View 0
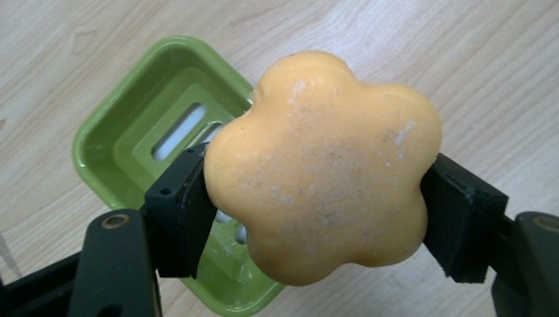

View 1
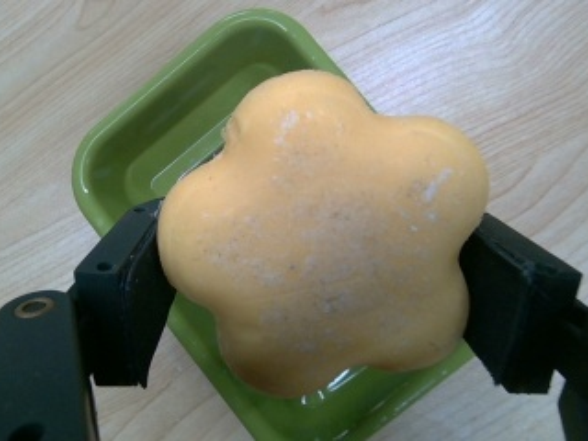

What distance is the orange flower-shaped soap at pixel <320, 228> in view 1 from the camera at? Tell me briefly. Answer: Estimated at 2.8 inches.
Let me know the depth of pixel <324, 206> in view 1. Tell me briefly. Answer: Close to 2.7 inches.
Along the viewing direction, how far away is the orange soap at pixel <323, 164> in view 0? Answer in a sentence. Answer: Its depth is about 2.7 inches.
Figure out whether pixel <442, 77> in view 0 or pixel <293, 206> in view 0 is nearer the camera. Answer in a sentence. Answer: That's pixel <293, 206> in view 0.
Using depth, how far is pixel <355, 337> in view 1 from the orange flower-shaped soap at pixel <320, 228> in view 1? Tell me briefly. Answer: ~0.9 inches
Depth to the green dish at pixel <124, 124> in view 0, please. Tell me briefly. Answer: 6.1 inches.
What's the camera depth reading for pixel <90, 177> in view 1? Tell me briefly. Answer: 4.9 inches from the camera.
